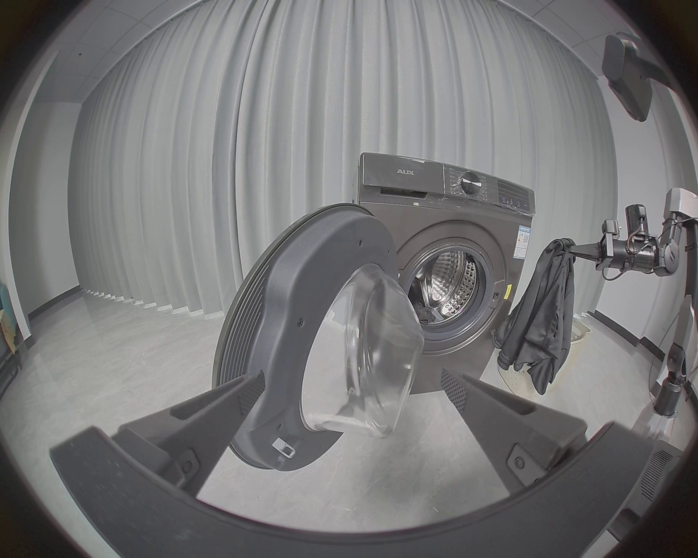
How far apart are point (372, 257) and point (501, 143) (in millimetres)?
1311

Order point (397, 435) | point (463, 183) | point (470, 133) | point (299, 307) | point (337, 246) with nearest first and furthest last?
point (299, 307) → point (337, 246) → point (463, 183) → point (397, 435) → point (470, 133)

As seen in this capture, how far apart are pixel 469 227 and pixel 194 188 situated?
1410 mm

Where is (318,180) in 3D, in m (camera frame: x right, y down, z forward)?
(-0.161, -0.516, 0.925)

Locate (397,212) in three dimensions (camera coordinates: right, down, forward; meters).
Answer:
(0.126, -0.168, 0.458)

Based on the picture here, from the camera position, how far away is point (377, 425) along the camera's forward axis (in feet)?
0.635

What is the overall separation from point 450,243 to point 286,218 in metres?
0.831

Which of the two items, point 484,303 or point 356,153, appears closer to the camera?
point 484,303

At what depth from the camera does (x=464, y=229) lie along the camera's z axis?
48.3cm

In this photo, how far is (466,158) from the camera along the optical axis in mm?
875

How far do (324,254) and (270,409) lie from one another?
0.159m

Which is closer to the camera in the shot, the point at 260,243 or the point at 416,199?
the point at 416,199

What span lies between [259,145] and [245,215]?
39.8 centimetres

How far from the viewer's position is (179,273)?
3.604ft

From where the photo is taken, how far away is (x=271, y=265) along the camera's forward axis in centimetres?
15.6

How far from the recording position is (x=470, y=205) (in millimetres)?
447

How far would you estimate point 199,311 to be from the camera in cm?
119.1

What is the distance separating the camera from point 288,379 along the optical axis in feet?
0.541

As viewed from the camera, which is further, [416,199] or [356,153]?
[356,153]

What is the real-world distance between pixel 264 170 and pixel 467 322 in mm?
1167

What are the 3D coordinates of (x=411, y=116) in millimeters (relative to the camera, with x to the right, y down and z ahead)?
(337, -865, 783)

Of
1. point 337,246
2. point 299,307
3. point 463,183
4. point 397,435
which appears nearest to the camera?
point 299,307

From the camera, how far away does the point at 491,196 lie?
435 mm
